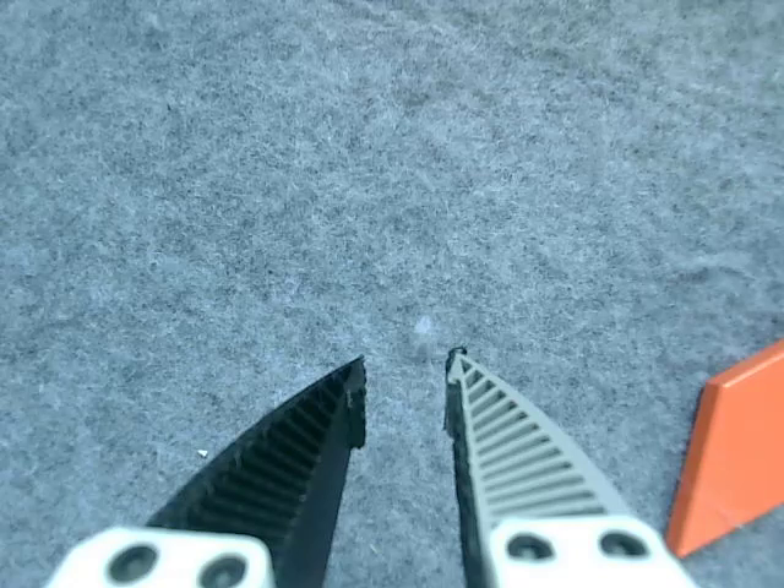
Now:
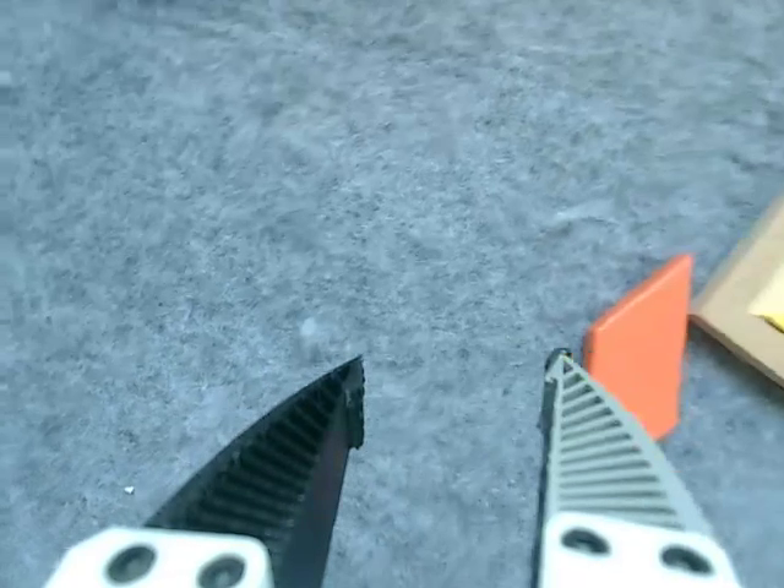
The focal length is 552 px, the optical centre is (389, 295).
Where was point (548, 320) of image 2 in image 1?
[666, 365]
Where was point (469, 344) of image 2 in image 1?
[581, 374]
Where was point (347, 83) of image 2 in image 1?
[498, 88]
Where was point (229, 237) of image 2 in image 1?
[352, 218]
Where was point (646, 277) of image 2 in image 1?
[777, 340]
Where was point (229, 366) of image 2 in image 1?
[330, 349]
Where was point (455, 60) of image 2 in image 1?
[612, 84]
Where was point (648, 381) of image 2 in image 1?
[767, 446]
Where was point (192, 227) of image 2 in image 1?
[316, 202]
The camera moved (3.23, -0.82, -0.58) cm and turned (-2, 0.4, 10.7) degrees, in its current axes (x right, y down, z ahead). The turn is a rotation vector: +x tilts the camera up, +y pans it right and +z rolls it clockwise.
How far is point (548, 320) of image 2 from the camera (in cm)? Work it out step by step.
In image 1: (666, 365)
Lens distortion: small
Corrected for the turn = (666, 365) rotated by (2, -0.4, -10.7) degrees = (667, 294)
Disparity in x = 667 - 548 = 119 px
Pixels from centre = 667 - 389 = 278 px
Depth = (focal length * move right - pixels from centre * move ahead) / disparity = (552 * 3.23 - 278 * (-0.58)) / 119 = (1782.96 - (-161.24)) / 119 = 1944.2 / 119 = 16.3 cm
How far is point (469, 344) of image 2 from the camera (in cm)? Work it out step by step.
In image 1: (581, 374)
Lens distortion: small
Corrected for the turn = (581, 374) rotated by (2, -0.4, -10.7) degrees = (586, 318)
Disparity in x = 586 - 469 = 117 px
Pixels from centre = 586 - 389 = 197 px
Depth = (focal length * move right - pixels from centre * move ahead) / disparity = (552 * 3.23 - 197 * (-0.58)) / 117 = (1782.96 - (-114.26)) / 117 = 1897.22 / 117 = 16.2 cm
